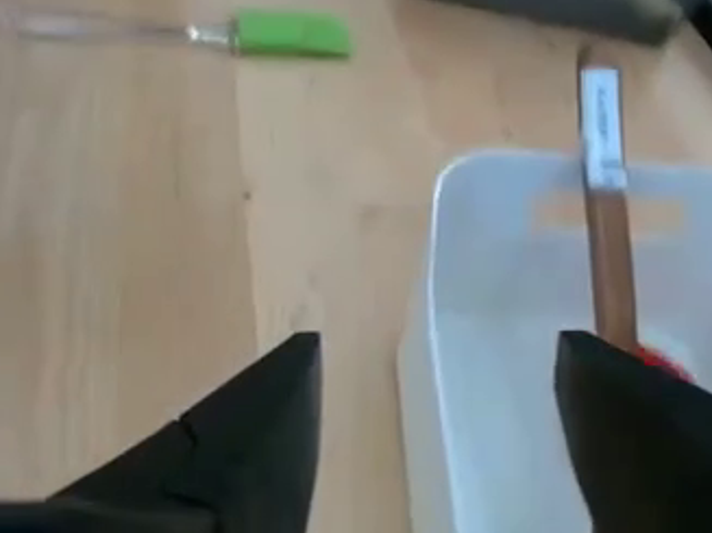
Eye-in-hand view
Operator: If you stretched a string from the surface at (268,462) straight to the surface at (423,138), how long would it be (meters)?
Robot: 0.277m
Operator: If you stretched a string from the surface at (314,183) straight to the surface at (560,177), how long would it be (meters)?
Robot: 0.117m
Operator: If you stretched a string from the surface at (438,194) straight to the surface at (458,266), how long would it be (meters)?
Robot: 0.053m
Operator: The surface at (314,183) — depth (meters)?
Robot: 0.305m
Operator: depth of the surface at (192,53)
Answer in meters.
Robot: 0.343m
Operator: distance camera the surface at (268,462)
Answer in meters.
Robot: 0.074m
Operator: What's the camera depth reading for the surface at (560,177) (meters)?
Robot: 0.223m
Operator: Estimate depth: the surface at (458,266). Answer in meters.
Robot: 0.251m
